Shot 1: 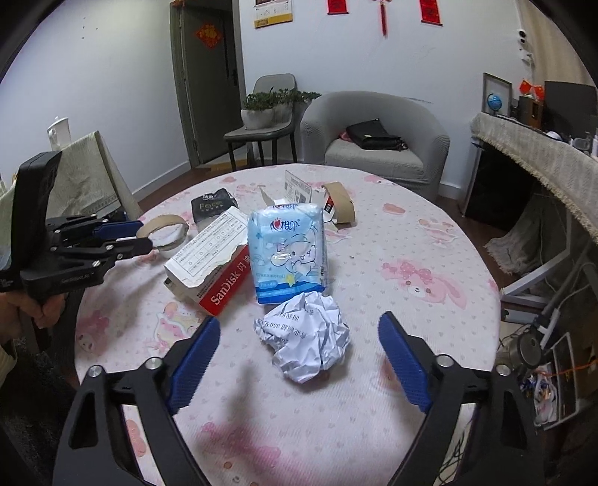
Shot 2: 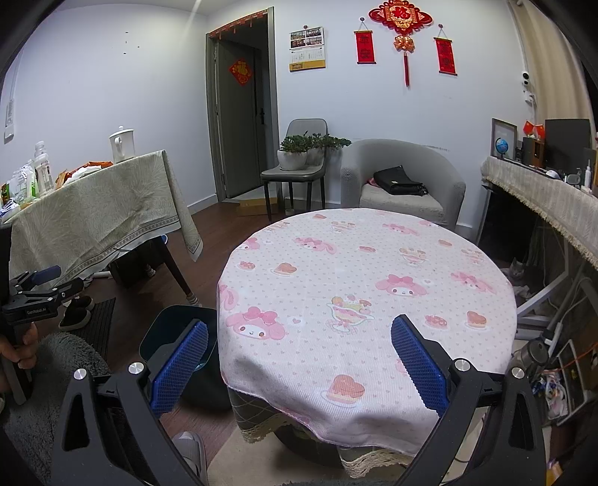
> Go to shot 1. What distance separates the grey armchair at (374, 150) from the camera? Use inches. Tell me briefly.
Its depth is about 41.5in.
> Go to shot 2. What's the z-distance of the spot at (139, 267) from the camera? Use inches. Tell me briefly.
I'd estimate 46.6in.
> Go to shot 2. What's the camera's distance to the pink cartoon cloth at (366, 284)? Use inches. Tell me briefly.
The depth is 12.0in.
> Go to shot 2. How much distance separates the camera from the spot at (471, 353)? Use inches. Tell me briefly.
Estimated at 7.1in.
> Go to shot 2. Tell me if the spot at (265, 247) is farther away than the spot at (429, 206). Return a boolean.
False
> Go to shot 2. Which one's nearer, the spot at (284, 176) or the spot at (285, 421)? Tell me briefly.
Looks like the spot at (285, 421).
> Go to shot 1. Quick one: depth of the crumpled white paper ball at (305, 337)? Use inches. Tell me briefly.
Close to 4.7in.
